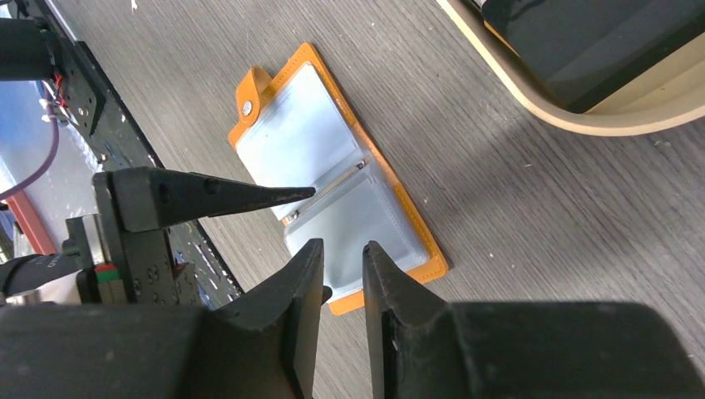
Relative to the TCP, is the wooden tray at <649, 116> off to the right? yes
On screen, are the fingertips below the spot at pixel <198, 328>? no
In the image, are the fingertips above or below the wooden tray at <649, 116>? below
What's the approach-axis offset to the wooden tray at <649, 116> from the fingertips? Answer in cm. 0.8cm
